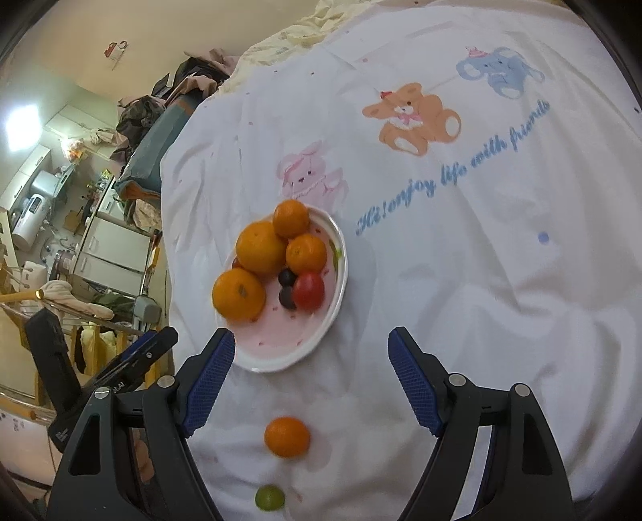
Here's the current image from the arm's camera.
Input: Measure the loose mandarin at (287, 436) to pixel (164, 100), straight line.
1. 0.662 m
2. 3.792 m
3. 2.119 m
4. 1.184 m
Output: 4
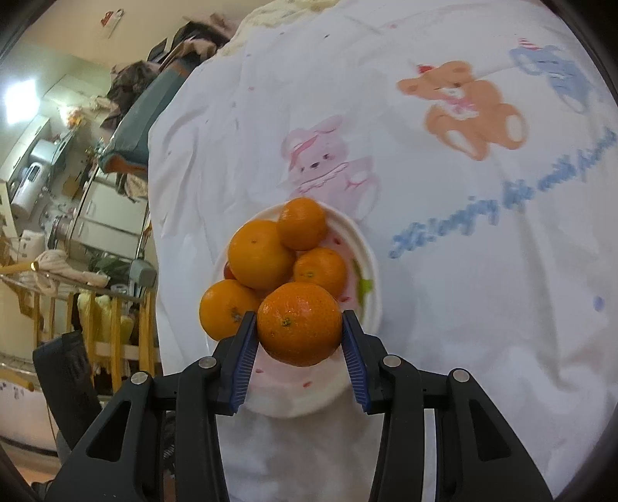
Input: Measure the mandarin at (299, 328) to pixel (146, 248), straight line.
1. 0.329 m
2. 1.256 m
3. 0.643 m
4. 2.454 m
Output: 4
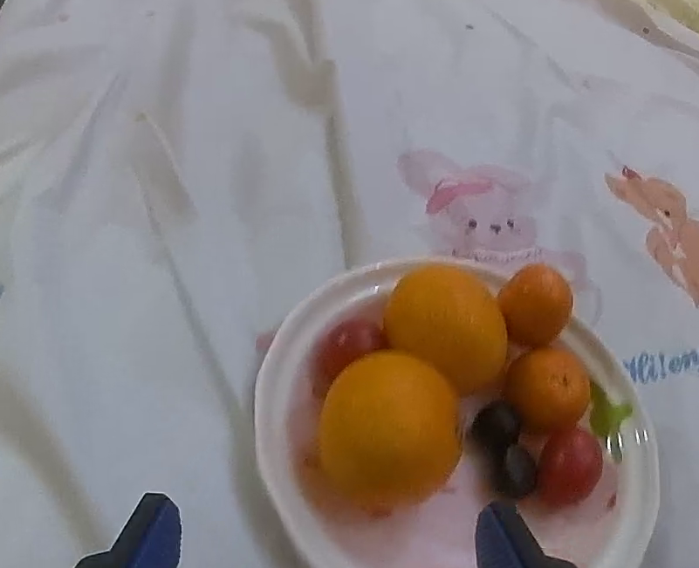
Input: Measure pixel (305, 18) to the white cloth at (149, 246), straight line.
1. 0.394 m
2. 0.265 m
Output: 2
